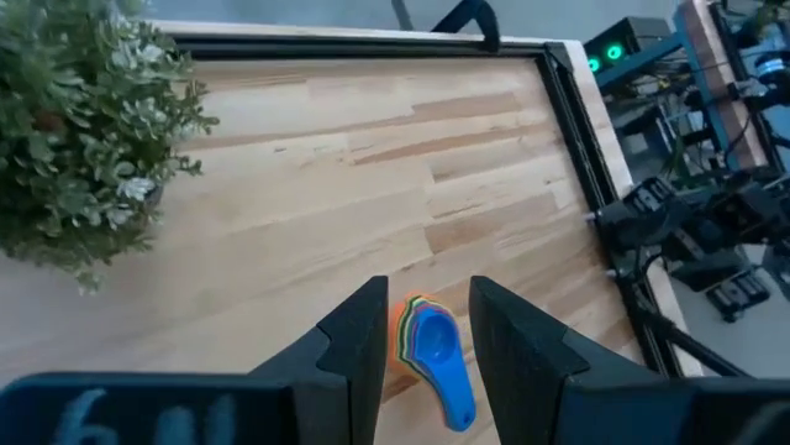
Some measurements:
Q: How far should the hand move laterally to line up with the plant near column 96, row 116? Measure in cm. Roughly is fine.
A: Probably 16 centimetres to the left.
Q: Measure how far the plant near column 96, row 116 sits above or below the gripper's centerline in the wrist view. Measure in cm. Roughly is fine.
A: Moving 4 centimetres up aligns it.
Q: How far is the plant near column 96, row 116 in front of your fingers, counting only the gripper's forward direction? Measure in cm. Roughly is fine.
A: I'd say 10 centimetres.
